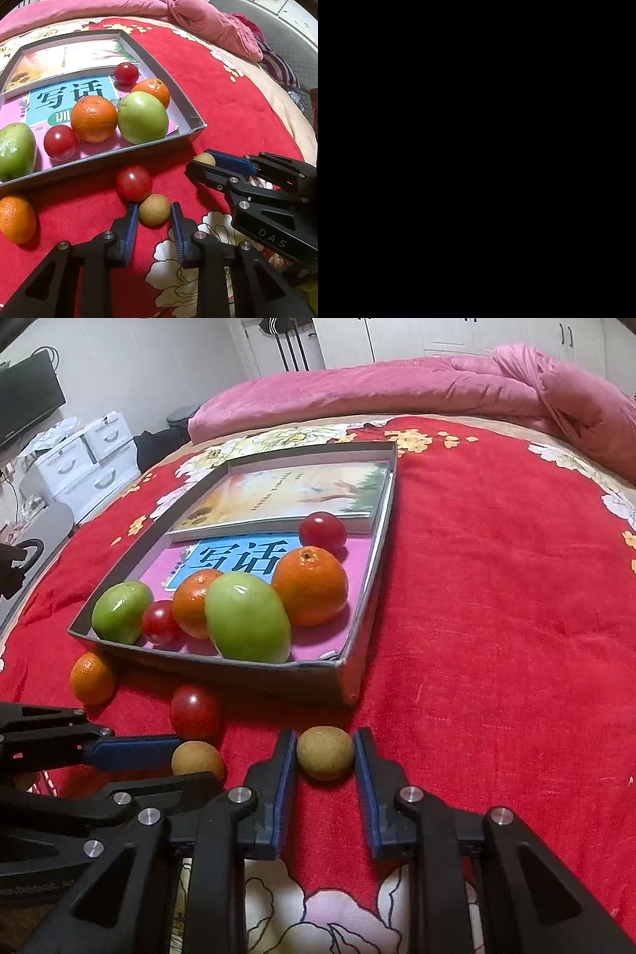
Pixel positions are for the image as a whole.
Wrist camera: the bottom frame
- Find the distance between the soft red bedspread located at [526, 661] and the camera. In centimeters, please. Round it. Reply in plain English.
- The camera is separated from the soft red bedspread located at [526, 661] by 12 centimeters.
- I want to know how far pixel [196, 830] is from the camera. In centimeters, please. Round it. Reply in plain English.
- The camera is separated from pixel [196, 830] by 6 centimeters.
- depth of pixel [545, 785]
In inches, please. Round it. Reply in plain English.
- Pixel [545, 785] is at a depth of 3 inches.
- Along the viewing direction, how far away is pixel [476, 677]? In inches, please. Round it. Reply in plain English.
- Seen from the camera, pixel [476, 677] lies at a depth of 5 inches.
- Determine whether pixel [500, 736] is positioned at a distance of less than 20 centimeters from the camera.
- Yep.
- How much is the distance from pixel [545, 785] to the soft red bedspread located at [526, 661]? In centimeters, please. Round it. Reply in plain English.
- The Euclidean distance from pixel [545, 785] to the soft red bedspread located at [526, 661] measures 6 centimeters.
